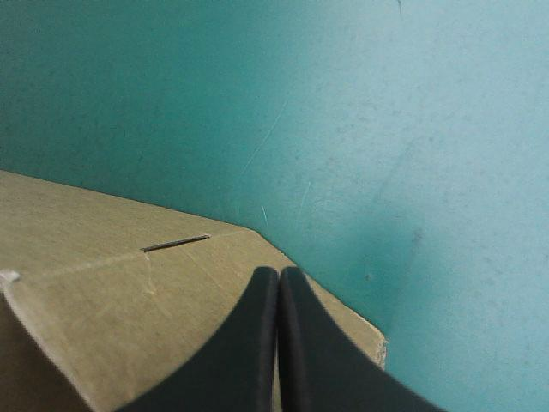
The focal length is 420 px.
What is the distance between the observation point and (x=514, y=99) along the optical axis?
9.55 inches

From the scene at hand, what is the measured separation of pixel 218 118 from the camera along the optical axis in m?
0.287

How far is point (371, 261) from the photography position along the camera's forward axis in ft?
0.842

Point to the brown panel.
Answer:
(129,309)

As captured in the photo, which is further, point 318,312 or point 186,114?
point 186,114

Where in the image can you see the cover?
(197, 292)

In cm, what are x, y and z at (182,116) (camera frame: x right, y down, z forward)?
(-6.3, -4.8, 29.3)

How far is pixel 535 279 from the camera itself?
23.4cm

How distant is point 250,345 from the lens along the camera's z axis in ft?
0.259

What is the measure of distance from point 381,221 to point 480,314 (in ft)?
0.243

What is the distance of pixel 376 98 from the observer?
0.859ft

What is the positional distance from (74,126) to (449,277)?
27.4 cm

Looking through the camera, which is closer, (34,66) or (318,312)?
(318,312)

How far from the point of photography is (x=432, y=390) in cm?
24.4

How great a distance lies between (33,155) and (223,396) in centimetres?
31.5

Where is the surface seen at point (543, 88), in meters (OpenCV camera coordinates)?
(0.151, -0.054, 0.239)

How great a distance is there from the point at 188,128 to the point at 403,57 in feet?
0.481

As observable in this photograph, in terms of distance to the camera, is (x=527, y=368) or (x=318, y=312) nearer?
(x=318, y=312)

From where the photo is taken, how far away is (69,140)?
0.314m
